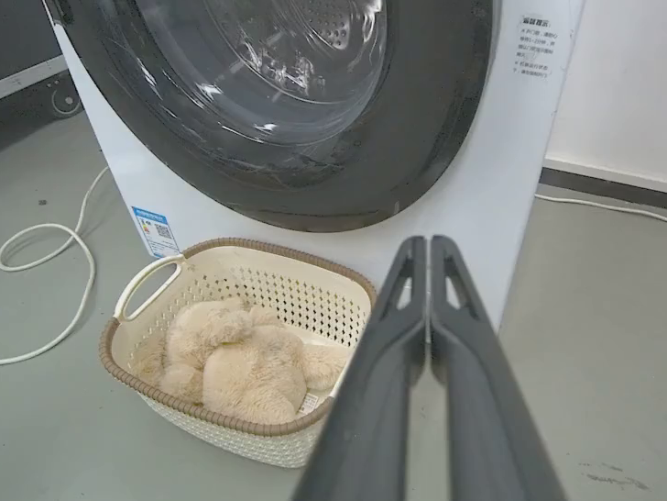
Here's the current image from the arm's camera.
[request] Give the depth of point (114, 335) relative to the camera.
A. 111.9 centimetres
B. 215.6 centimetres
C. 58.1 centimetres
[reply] C. 58.1 centimetres
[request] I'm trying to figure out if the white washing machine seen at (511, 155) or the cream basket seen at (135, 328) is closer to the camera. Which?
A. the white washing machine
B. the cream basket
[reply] A. the white washing machine
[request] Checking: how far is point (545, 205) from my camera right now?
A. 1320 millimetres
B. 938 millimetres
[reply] B. 938 millimetres
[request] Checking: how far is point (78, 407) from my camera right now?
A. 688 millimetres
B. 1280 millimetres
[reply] A. 688 millimetres
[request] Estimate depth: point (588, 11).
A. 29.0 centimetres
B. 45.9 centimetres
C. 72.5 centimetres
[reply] C. 72.5 centimetres
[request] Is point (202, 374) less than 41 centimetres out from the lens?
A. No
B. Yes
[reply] A. No
